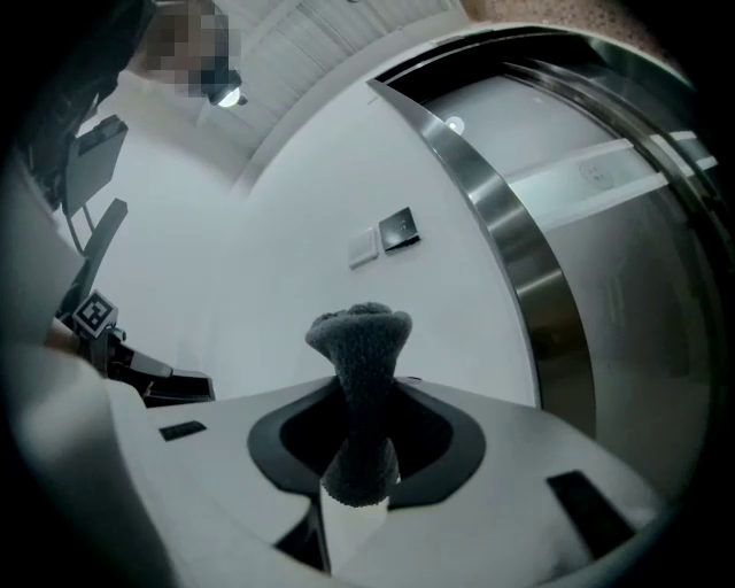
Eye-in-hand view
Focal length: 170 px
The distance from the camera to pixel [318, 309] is 451 millimeters.
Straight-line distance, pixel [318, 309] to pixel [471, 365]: 372 millimeters.
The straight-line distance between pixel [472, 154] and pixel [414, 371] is 419 millimeters.
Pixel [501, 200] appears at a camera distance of 214 millimeters.
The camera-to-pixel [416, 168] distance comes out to 381 millimeters.
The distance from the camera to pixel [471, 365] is 214 millimeters.
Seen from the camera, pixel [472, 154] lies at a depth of 258 millimeters.
